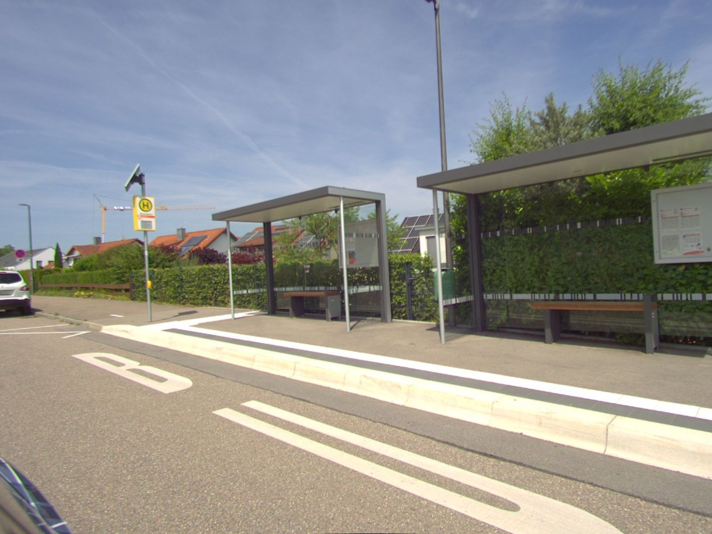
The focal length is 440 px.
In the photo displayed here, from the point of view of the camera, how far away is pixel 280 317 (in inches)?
449

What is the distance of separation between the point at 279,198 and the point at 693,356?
7375 millimetres

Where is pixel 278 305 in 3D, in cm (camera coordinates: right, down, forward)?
(-217, 105, 1261)

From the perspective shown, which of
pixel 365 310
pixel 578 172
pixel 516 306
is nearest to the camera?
pixel 578 172

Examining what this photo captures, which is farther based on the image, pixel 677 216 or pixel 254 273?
pixel 254 273

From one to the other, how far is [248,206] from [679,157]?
775 centimetres

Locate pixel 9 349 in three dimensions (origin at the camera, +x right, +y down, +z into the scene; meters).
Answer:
(-6.99, 1.63, 9.27)

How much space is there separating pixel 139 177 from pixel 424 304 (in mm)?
7795

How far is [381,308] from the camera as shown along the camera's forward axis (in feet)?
29.6

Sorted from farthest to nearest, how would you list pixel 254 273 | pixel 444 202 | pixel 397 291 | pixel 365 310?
pixel 254 273, pixel 365 310, pixel 397 291, pixel 444 202

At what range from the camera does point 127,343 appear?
966 cm

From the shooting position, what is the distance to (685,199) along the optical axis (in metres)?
5.58

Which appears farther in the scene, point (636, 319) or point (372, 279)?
point (372, 279)

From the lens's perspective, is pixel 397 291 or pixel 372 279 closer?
pixel 397 291

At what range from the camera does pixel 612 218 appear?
6.68 metres

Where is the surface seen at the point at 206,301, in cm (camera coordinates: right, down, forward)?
(-516, 117, 1561)

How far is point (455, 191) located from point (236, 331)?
17.2 feet

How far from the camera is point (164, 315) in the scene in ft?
44.7

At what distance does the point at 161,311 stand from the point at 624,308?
13761 millimetres

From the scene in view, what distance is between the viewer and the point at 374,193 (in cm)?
880

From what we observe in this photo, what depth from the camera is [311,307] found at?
11.4m

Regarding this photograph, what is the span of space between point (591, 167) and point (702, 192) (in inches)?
57.8

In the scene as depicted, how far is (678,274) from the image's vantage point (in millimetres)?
5703
